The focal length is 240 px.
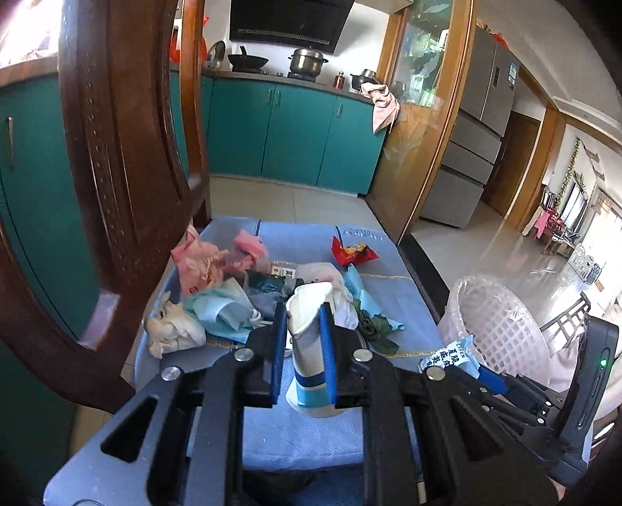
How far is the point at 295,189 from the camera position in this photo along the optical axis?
1.71m

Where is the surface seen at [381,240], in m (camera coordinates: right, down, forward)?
(0.173, -0.022, 0.496)

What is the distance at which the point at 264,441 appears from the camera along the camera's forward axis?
171 millimetres

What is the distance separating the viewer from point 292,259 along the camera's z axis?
0.40 metres

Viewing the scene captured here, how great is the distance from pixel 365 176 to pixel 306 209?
60.4cm

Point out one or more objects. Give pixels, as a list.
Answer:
- floor tiles [516,249]

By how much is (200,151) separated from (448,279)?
4.663 ft

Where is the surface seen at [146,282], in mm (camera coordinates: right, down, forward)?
(-158, 32, 206)

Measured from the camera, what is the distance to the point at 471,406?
44 millimetres

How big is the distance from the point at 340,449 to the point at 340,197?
1.72m

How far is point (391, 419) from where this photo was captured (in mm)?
46

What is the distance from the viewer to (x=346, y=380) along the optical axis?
0.07 meters

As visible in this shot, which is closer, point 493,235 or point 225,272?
point 225,272

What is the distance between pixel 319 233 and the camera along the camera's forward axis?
476mm

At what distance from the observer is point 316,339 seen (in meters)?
0.11

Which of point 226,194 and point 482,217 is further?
point 482,217

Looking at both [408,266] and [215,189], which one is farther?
[215,189]

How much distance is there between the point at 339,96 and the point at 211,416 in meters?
1.70
